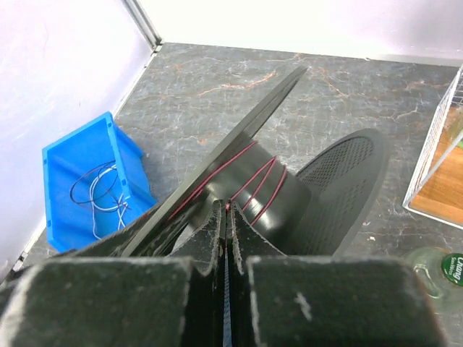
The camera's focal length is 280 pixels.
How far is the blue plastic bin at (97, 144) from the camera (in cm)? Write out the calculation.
Real span ~ 20.9 cm
Edges: (45, 209), (143, 153)
Apparent span = sqrt((143 - 45)**2 + (209 - 153)**2) = 113 px
Distance from the camera = focal length * real span / apparent span = 280 * 20.9 / 113 = 51.8 cm
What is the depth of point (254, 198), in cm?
16.3
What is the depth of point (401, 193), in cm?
43.1
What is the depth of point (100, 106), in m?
0.730
